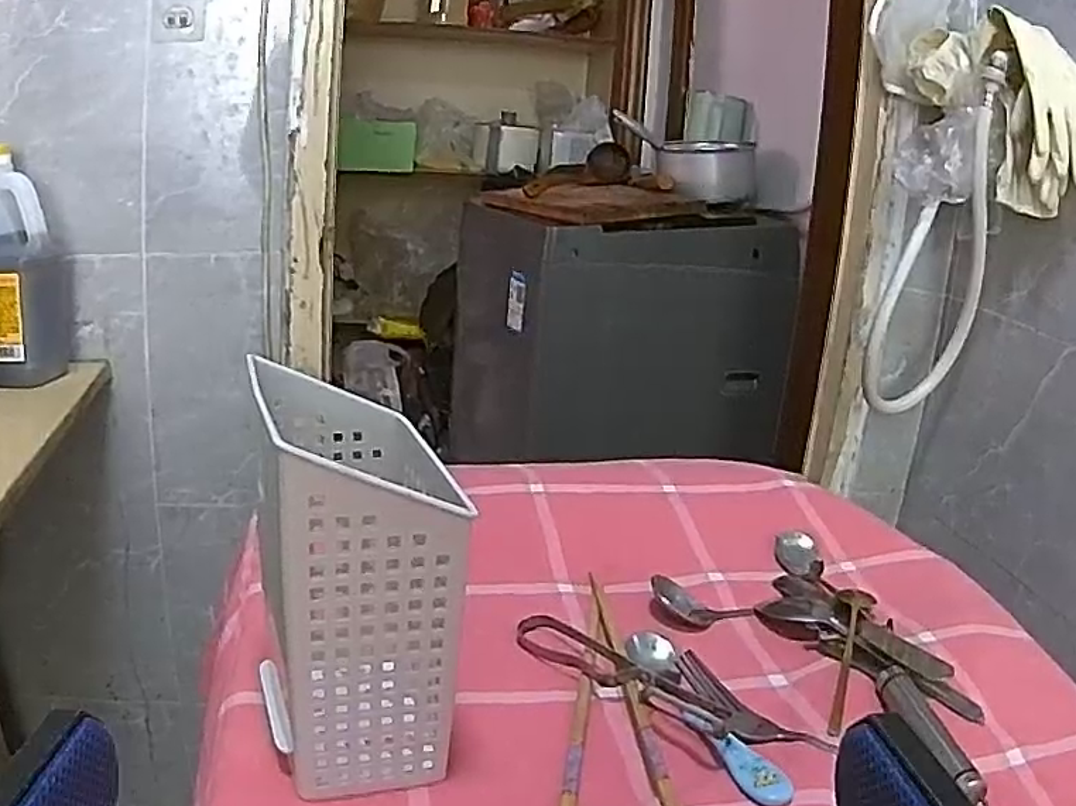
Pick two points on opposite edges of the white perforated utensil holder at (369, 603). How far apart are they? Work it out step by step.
Physical size ≈ 18.3 cm
Edge pixels: (360, 397), (386, 793)
Size in the image = sqrt((386 - 360)^2 + (793 - 397)^2) = 397 px
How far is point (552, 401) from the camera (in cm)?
142.8
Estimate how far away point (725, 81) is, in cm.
171.7
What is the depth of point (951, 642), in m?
0.458
